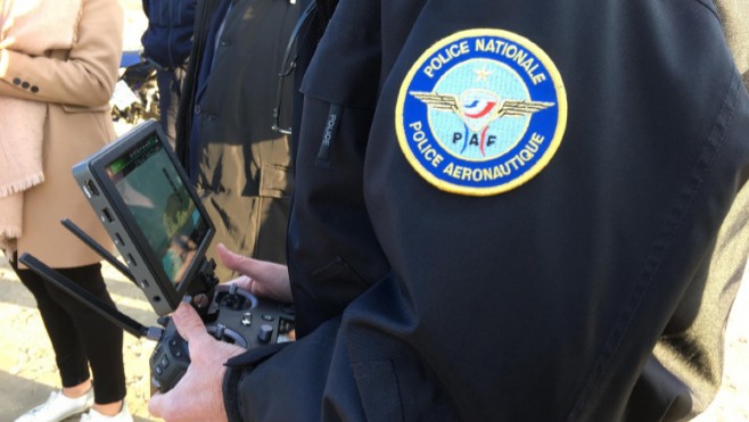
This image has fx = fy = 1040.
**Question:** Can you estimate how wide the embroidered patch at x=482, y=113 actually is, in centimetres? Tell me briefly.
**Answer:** About 9.0 centimeters.

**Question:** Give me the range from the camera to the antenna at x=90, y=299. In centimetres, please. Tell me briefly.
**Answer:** It's roughly 77.7 centimeters from the lens.

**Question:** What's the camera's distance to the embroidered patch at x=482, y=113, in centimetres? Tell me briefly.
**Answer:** 56.5 centimeters or so.

